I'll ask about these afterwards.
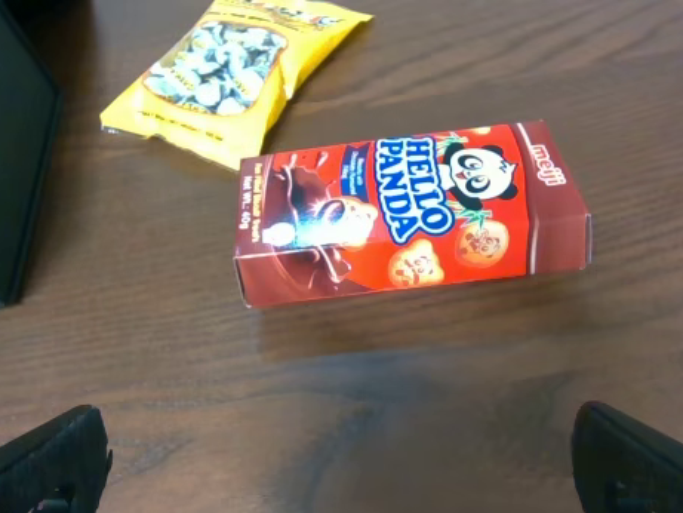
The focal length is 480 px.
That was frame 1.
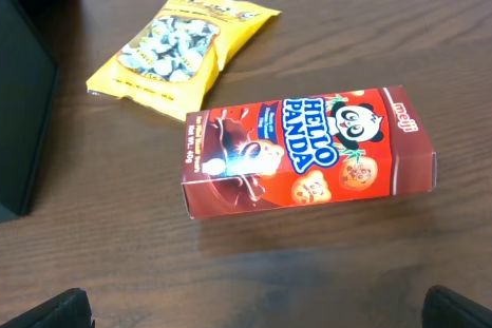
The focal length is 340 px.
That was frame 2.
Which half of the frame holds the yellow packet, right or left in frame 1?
Left.

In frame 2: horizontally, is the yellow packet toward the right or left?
Left.

